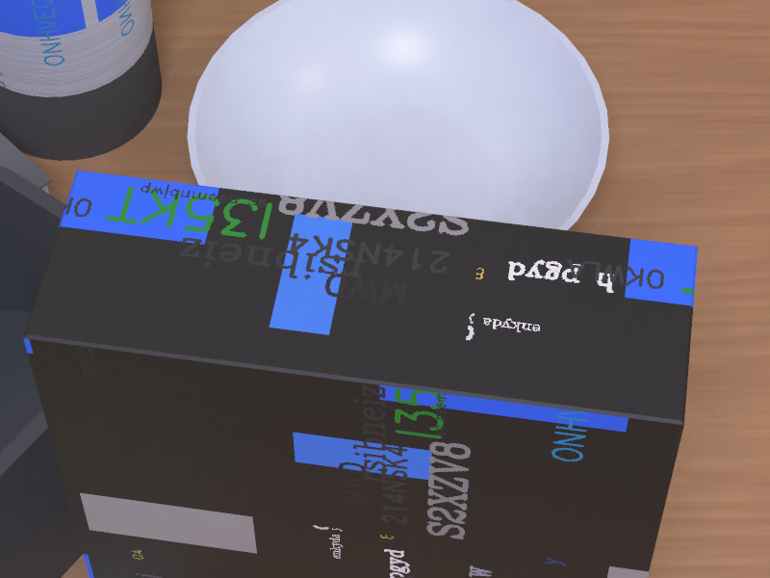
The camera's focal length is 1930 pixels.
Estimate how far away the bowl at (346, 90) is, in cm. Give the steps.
Real span ≈ 16.3 cm
Opposite edges: (203, 73), (607, 123)
Span in the image = √((607 - 203)² + (123 - 73)²) = 407 px
Depth = focal length × real span / span in the image = 1930 × 16.3 / 407 = 77.3 cm
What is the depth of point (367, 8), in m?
0.81
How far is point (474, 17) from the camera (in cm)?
80.7
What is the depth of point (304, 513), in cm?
55.2
